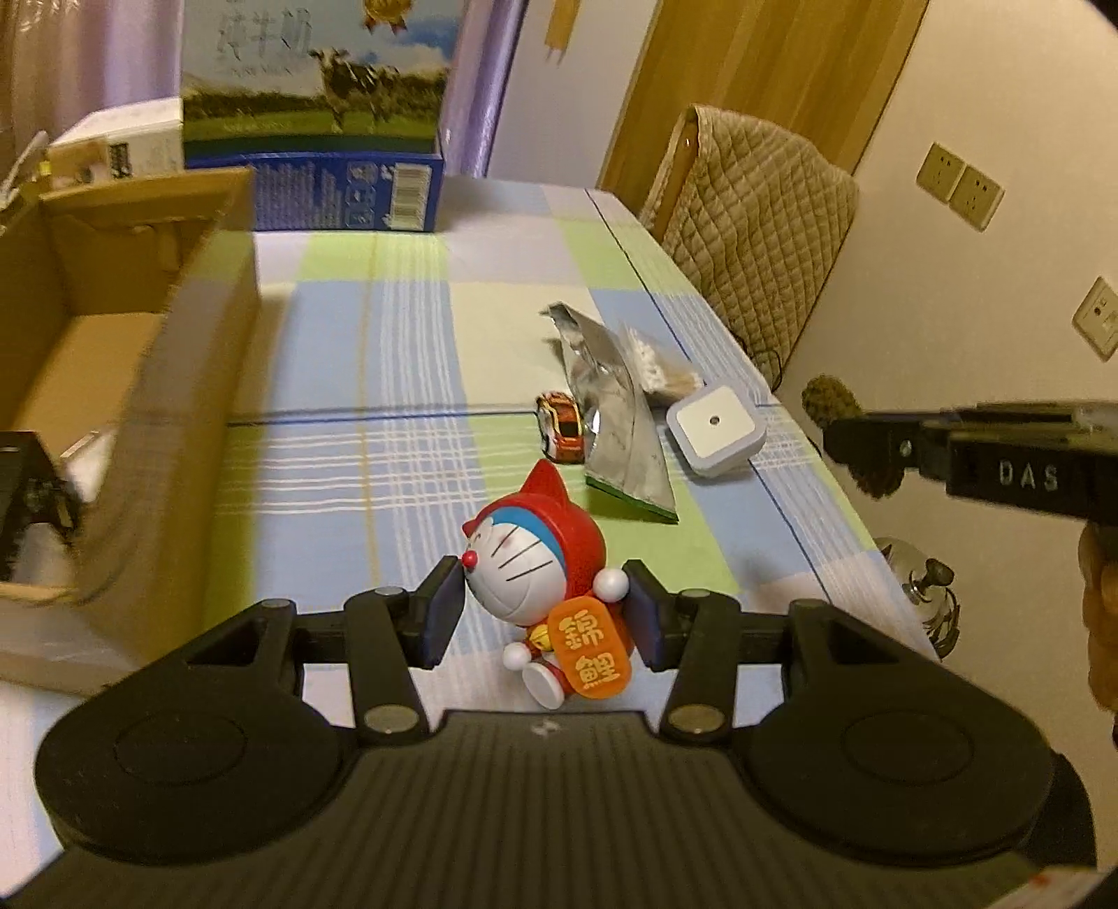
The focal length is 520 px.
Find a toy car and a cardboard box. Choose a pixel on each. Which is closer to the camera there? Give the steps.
Toy car: at (557, 412), depth ≈ 37.0 cm
Cardboard box: at (130, 298), depth ≈ 33.0 cm
Depths: 33.0 < 37.0
Closer to the camera: cardboard box
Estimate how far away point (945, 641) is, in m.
0.501
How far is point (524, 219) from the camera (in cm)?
61.1
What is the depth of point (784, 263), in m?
0.845
